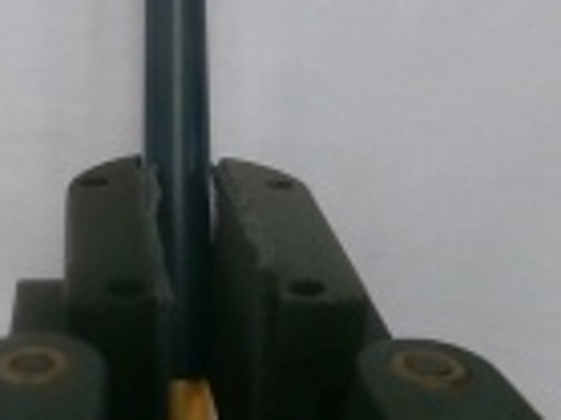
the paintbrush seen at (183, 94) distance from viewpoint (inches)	4.6
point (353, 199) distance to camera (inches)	5.0
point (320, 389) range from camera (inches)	3.4
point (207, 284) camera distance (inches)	4.2
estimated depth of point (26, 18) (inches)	4.7
